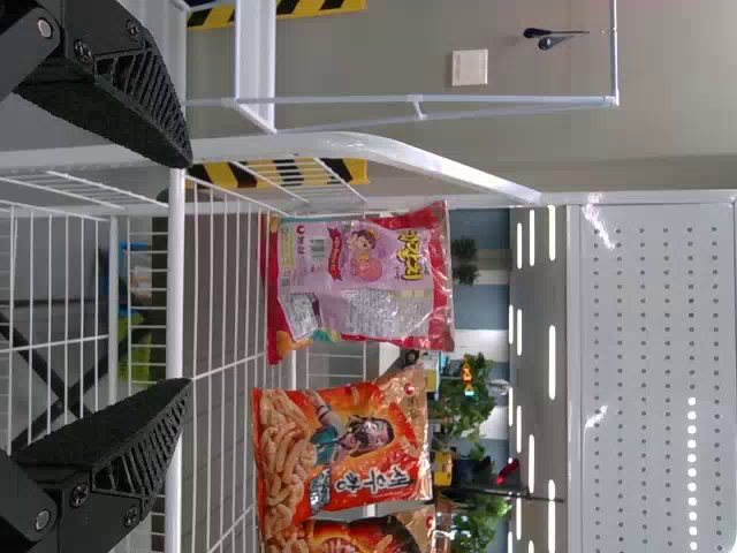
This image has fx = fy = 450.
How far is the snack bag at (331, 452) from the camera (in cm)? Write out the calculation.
Real size ~ 19.8 cm
Edges: (257, 463), (427, 439)
Size in pixels = sqrt((427 - 257)**2 + (463 - 439)**2) = 172 px
Distance from the camera = focal length * real size / size in pixels = 450 * 19.8 / 172 = 51.8 cm
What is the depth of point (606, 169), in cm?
149.1
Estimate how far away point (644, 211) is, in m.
0.513
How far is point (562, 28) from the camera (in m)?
1.481
